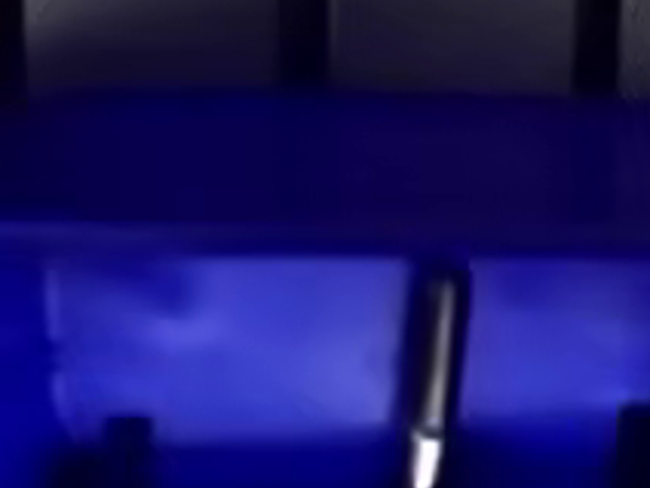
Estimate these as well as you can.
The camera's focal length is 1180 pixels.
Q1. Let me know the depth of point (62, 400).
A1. 20.8 cm.

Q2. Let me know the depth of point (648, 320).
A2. 21.1 cm.

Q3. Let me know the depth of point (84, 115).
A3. 17.7 cm.

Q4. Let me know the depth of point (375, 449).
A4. 21.6 cm.

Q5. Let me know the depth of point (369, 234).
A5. 12.8 cm.

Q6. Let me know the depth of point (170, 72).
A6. 19.3 cm.

